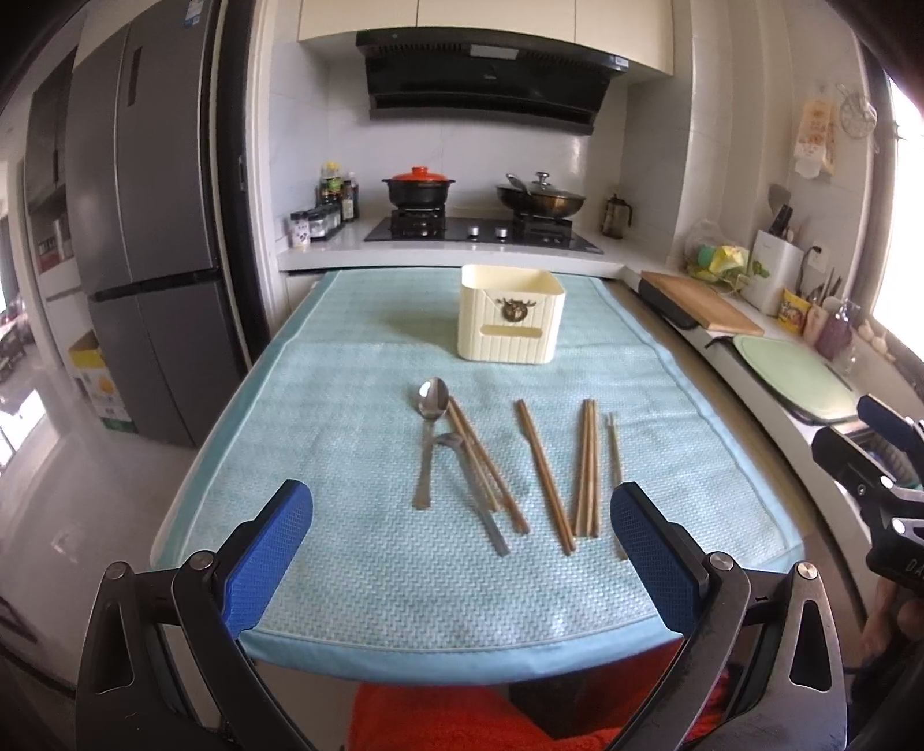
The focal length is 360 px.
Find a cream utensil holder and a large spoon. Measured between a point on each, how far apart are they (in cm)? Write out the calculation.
Cream utensil holder: at (508, 308), depth ≈ 51.9 cm
Large spoon: at (434, 394), depth ≈ 47.4 cm
Gap in the image plane ≈ 16.4 cm
Depth gap = 51.9 - 47.4 = 4.5 cm
Total distance = √(gap in the image plane² + depth gap²) = √(16.4² + 4.5²) = 17.0 cm
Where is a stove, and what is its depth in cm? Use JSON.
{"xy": [405, 225], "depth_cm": 108.5}
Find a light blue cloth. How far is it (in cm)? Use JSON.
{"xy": [390, 593], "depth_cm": 26.7}
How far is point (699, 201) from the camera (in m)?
0.886
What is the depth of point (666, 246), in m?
1.019
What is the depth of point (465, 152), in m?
1.231
